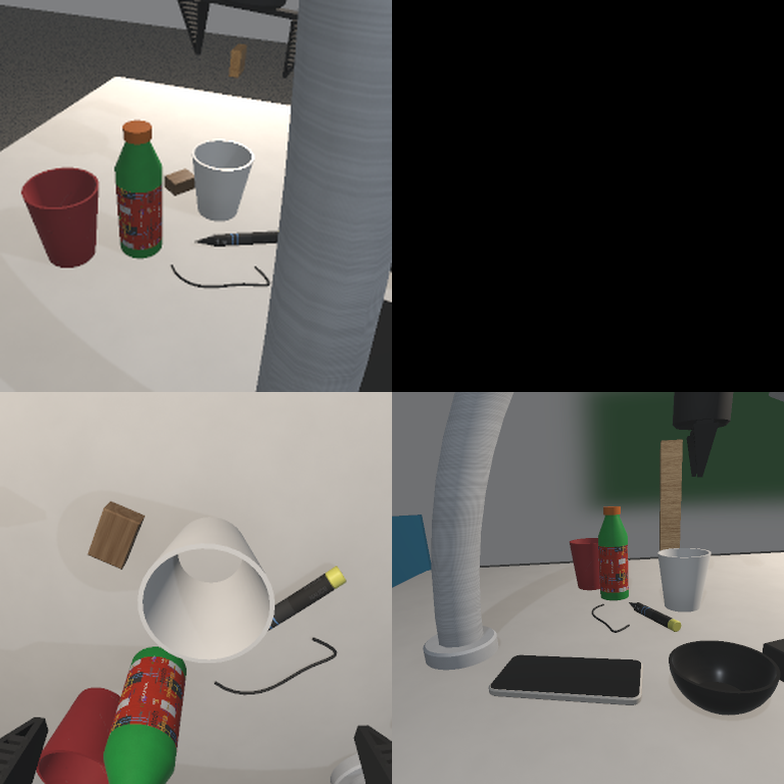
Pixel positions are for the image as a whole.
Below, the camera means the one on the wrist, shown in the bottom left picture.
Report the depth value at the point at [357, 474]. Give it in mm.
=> 284 millimetres
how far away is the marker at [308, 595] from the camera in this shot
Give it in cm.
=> 31.6 centimetres
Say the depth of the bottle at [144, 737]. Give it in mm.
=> 268 millimetres
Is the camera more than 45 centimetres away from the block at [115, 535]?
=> No
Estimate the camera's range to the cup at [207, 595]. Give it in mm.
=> 314 millimetres
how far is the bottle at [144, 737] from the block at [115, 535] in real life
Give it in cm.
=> 14.8 centimetres
